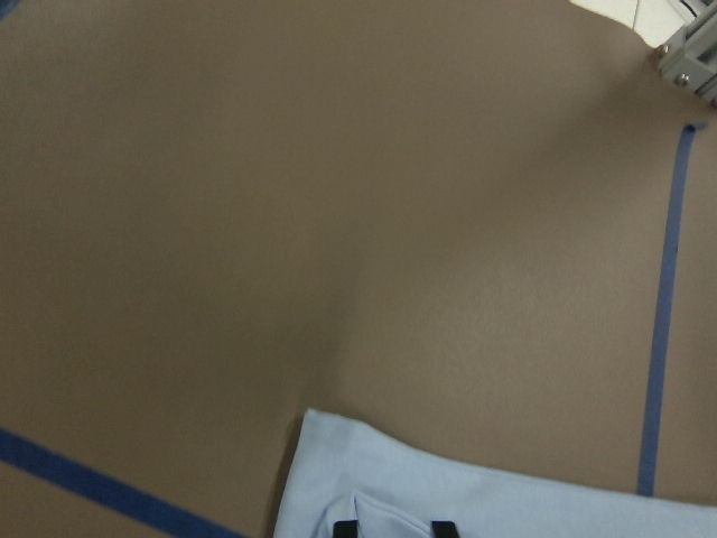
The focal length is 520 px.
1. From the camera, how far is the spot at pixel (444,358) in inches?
Approximately 10.3 inches
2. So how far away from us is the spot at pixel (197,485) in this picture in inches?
Approximately 8.4 inches
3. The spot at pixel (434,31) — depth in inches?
Approximately 13.5 inches
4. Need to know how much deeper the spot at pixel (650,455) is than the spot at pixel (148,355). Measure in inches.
Approximately 1.7 inches
